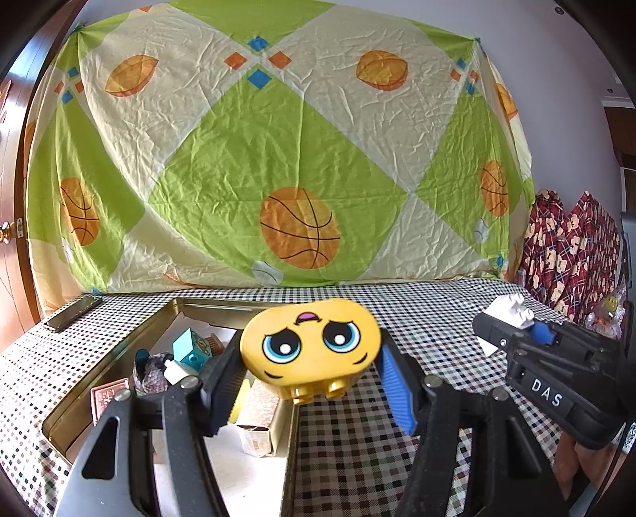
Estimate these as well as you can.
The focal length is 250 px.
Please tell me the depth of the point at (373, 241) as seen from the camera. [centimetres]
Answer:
~49.2 centimetres
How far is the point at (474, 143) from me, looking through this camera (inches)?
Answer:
~18.4 inches
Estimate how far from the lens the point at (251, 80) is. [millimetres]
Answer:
~354 millimetres
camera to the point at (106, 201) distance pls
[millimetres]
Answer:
~367 millimetres
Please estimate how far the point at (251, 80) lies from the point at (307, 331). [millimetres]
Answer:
~484 millimetres
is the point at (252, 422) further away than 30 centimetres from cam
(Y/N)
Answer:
N
